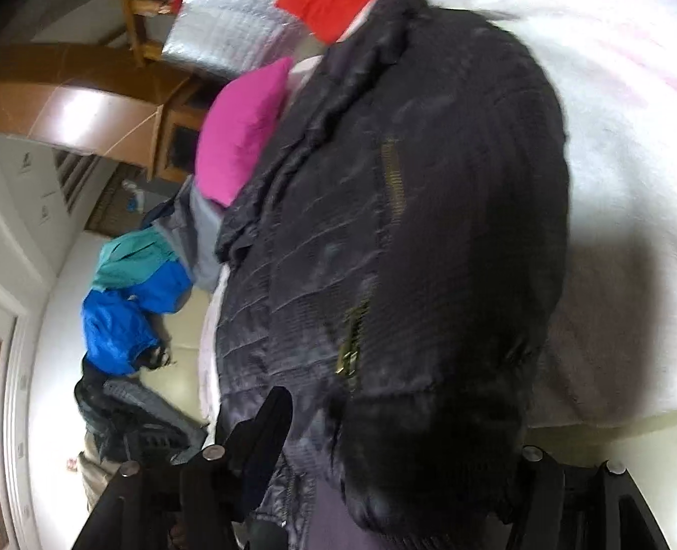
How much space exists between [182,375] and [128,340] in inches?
7.87

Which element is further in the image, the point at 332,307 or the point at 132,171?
the point at 132,171

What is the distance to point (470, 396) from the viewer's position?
0.235 feet

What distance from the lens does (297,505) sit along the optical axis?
6.20 inches

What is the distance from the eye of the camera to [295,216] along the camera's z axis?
0.838 feet

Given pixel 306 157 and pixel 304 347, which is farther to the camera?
pixel 306 157

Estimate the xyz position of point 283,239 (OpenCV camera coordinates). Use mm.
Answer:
(-47, -31, 262)

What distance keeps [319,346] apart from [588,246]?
0.14 meters

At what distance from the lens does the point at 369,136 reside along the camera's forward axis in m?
0.20

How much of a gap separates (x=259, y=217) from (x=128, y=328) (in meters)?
0.68

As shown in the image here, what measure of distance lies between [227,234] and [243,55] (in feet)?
3.13

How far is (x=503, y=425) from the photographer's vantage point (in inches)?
2.64

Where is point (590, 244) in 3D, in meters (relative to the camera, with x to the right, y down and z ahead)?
(0.093, -0.014, 0.087)

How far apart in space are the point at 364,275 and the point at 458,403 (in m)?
0.10

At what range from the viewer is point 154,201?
378.4cm

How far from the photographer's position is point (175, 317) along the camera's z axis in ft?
2.70

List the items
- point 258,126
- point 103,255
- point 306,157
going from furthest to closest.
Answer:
point 103,255, point 258,126, point 306,157

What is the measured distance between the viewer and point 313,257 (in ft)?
0.70

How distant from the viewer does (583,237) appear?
0.293 feet

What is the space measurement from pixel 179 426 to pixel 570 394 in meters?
0.95

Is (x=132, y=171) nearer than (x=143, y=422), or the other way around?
(x=143, y=422)

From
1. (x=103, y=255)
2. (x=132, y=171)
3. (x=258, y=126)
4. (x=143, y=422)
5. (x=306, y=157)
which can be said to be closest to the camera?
(x=306, y=157)

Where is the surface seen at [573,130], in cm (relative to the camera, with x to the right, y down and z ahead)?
(9.7, -6.6, 9.3)
